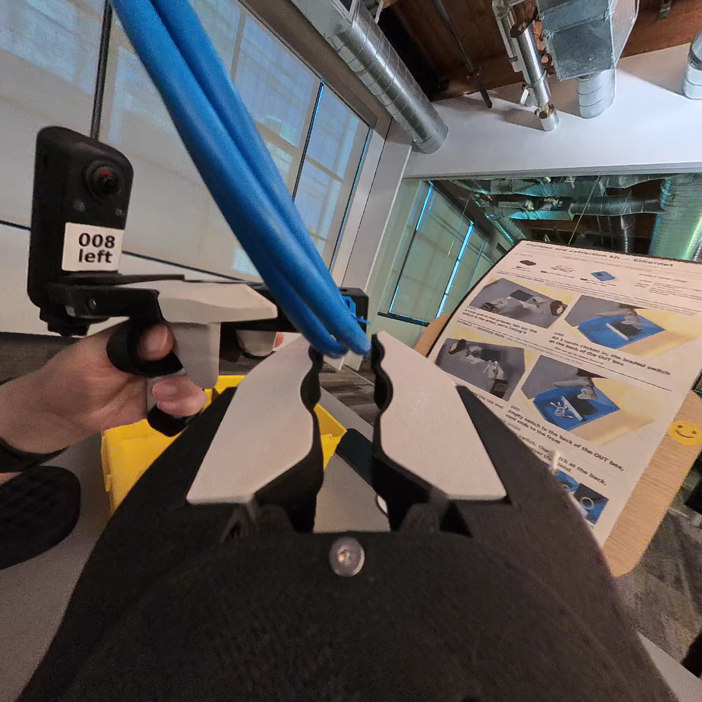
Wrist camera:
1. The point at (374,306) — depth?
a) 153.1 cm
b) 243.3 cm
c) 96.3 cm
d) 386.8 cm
d)
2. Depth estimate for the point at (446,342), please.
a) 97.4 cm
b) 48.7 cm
b)
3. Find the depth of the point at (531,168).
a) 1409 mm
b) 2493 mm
b)
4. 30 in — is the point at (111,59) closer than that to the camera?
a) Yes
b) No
b)
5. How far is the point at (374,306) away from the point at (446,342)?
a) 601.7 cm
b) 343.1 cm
b)
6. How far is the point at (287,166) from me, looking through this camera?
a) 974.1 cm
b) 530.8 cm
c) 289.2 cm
c)
